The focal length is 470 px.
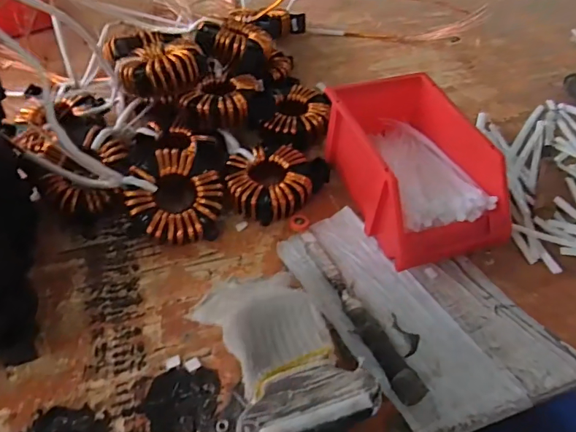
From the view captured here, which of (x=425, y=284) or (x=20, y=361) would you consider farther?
(x=425, y=284)

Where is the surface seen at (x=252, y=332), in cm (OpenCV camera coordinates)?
(-3.0, 9.6, 38.4)

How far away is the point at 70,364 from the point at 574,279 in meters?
0.60

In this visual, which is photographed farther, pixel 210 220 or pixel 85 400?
pixel 210 220

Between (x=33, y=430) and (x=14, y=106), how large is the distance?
50.4cm

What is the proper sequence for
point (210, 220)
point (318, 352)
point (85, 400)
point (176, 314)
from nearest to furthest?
point (318, 352) < point (85, 400) < point (176, 314) < point (210, 220)

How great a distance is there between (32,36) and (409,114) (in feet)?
2.33

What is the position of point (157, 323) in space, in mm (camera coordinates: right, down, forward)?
(-144, 118, 512)

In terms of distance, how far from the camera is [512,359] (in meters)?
0.50

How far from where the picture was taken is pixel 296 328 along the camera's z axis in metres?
0.38

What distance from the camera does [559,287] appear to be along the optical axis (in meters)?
0.57

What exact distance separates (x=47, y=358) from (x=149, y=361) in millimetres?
105

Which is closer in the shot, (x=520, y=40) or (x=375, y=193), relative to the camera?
(x=375, y=193)

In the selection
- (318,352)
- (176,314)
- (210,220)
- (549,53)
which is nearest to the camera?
(318,352)

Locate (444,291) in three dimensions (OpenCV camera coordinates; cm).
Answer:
(18.6, 9.0, 55.3)

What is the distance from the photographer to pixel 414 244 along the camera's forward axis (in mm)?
528

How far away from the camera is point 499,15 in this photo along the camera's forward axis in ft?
3.55

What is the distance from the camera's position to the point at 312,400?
33.3 cm

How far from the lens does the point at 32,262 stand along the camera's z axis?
1.819 feet

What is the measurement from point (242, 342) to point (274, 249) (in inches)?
8.38

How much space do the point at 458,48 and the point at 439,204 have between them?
1.899 ft

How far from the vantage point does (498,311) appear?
0.54 metres

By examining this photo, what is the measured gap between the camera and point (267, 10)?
2.789 ft
